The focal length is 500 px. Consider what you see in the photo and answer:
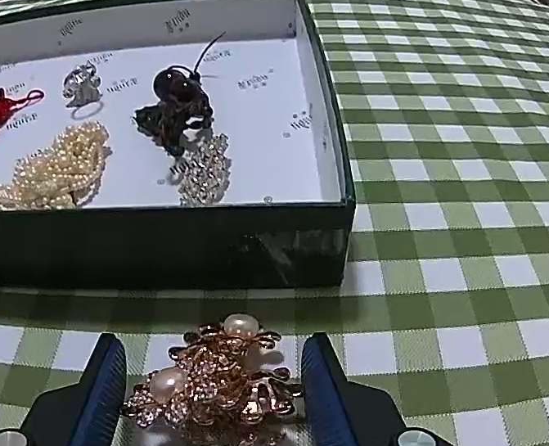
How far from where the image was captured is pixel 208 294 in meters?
0.156

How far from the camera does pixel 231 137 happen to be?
0.220 metres

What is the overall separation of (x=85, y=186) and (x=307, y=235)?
9.6 cm

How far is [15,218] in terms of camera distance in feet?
0.432

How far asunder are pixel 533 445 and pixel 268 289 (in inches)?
3.70

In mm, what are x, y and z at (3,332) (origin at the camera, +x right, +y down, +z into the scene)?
(-86, 36, 143)

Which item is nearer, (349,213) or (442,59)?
(349,213)

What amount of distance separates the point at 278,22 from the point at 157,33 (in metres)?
0.077

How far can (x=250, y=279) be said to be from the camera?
154 mm

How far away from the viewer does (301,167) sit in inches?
7.95

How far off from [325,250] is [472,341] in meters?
0.053

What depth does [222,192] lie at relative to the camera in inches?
7.48

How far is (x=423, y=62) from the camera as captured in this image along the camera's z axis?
0.283m

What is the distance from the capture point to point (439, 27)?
33.2 centimetres

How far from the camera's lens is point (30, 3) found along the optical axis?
0.445 meters

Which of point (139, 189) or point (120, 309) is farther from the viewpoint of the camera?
point (139, 189)

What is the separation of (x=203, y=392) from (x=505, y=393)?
0.280 ft

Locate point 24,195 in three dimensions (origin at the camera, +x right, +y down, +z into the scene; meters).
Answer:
(-0.097, -0.011, 0.179)

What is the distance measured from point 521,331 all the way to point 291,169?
0.107 metres

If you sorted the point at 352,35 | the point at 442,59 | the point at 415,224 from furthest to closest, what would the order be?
1. the point at 352,35
2. the point at 442,59
3. the point at 415,224

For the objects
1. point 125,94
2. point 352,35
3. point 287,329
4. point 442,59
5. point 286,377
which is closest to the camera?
point 286,377

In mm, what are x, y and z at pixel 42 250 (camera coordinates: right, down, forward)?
(-70, 8, 142)

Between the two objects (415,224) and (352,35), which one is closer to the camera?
(415,224)
